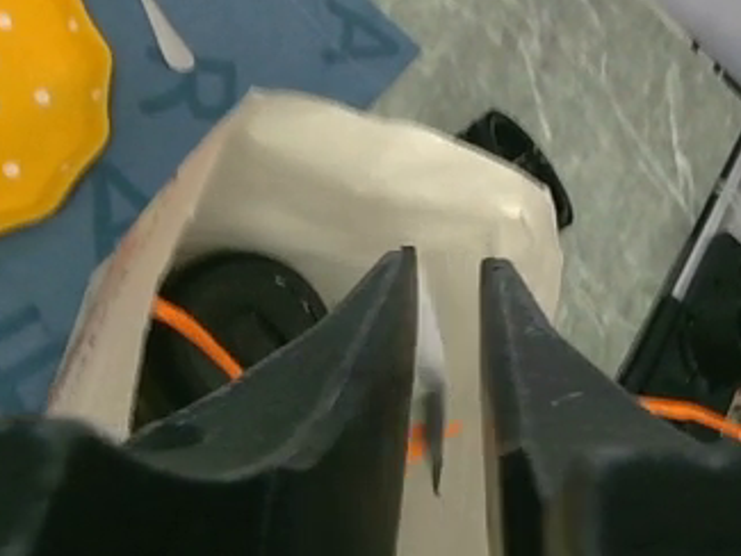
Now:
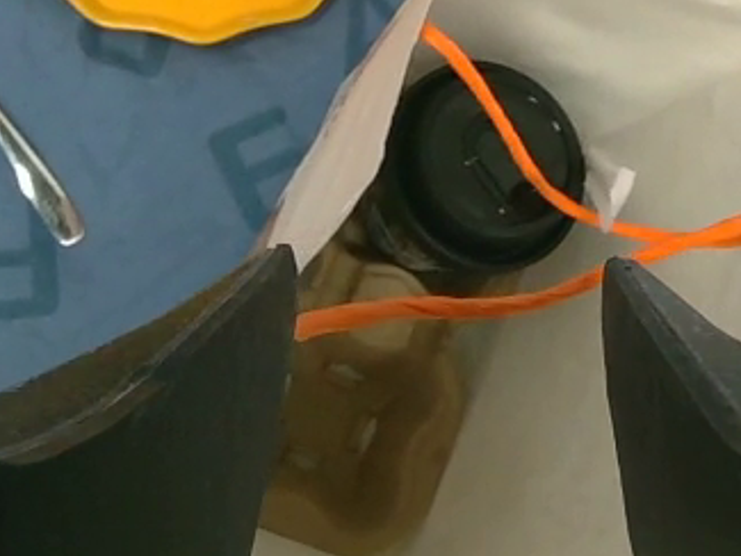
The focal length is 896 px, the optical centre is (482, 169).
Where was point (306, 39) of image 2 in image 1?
[52, 231]
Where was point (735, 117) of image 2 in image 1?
[449, 289]
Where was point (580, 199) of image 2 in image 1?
hidden
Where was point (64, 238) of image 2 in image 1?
out of view
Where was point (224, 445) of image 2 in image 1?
on the gripper
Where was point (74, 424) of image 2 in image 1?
on the gripper
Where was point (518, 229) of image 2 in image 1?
hidden
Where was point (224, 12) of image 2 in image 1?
out of view
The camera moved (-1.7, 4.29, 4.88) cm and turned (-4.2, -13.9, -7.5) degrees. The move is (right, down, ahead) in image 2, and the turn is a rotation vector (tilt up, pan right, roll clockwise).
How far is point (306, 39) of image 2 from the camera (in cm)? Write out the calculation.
In image 1: (52, 231)
Lens distortion: small
Without the rotation = (52, 231) rotated by (4.2, 13.9, 7.5) degrees = (296, 124)
Shift in y = 124 − 39 = 85 px
Pixels from centre = 124 − 169 = -45 px
Depth = (focal length × move down − pixels from centre × move ahead) / shift = (896 × 4.29 − (-45) × 4.88) / 85 = (3843.84 − (-219.6)) / 85 = 4063.44 / 85 = 47.8 cm
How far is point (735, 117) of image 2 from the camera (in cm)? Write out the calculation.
In image 1: (449, 289)
Lens distortion: small
Without the rotation = (449, 289) rotated by (4.2, 13.9, 7.5) degrees = (657, 233)
Shift in y = 233 − 117 = 116 px
Pixels from centre = 233 − 169 = 64 px
Depth = (focal length × move down − pixels from centre × move ahead) / shift = (896 × 4.29 − 64 × 4.88) / 116 = (3843.84 − 312.32) / 116 = 3531.52 / 116 = 30.4 cm
